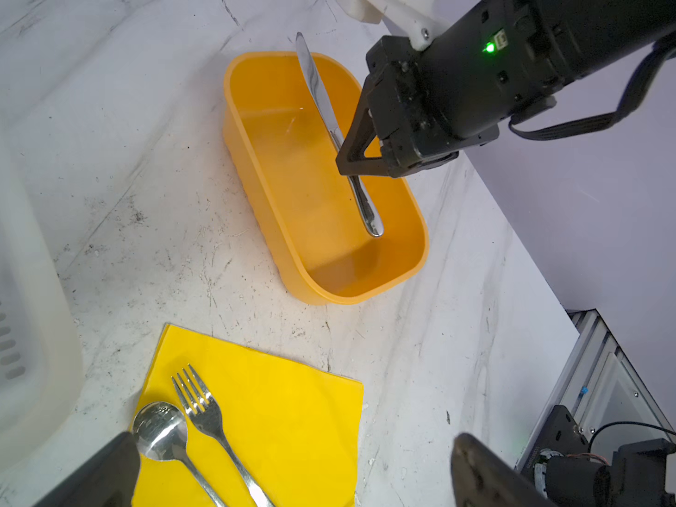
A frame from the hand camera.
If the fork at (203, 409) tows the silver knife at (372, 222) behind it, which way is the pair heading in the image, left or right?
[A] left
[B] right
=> A
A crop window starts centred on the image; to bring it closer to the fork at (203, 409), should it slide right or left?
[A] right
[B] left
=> B
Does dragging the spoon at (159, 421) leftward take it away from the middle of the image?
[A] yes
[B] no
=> A
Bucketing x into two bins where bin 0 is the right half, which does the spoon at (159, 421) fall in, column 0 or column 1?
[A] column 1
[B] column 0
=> A
